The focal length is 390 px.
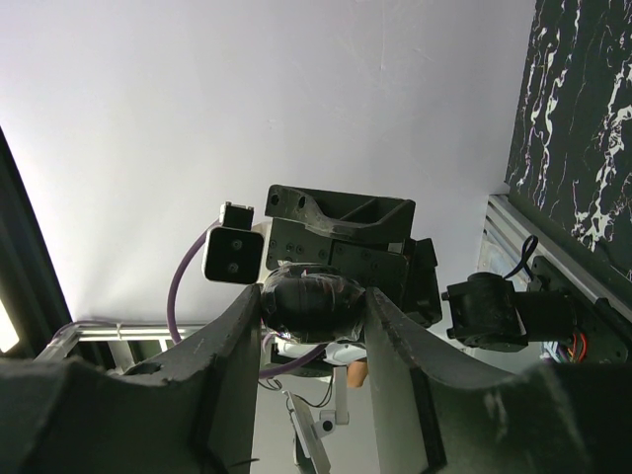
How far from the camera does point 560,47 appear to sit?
0.492 meters

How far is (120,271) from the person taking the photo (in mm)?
833

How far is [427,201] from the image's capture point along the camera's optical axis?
74.4cm

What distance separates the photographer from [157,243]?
0.798m

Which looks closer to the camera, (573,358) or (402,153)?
(573,358)

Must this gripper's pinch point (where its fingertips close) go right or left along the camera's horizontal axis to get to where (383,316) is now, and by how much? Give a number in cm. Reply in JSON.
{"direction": "right", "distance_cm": 1.9}

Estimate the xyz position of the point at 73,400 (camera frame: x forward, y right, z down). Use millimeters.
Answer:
(35, -22, 14)

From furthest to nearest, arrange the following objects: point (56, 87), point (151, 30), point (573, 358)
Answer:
point (56, 87) → point (151, 30) → point (573, 358)

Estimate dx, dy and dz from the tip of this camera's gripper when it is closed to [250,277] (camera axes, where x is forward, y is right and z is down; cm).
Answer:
(15.1, -5.2, 0.9)

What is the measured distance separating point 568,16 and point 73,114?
773 millimetres

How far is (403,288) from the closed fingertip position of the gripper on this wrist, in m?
0.099

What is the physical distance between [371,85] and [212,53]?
267mm

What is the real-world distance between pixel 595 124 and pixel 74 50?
2.505 ft

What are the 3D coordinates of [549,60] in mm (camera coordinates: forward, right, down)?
(516, 310, -244)

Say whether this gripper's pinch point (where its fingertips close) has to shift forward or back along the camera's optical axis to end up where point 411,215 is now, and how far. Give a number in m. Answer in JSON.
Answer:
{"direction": "forward", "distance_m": 0.068}

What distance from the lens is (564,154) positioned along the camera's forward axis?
491 millimetres

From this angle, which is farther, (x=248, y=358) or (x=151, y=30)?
(x=151, y=30)

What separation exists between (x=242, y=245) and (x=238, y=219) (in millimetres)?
20

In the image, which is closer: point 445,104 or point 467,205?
point 445,104

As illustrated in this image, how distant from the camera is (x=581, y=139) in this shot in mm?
456

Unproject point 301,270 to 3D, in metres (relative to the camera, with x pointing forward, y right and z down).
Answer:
(0.146, -0.007, 0.011)

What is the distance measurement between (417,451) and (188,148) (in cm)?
71.9

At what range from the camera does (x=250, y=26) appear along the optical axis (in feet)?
2.003

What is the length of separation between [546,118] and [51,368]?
62.4 centimetres

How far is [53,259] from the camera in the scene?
0.821 meters

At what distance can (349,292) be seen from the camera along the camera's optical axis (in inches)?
5.43

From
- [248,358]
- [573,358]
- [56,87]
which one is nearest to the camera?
[248,358]
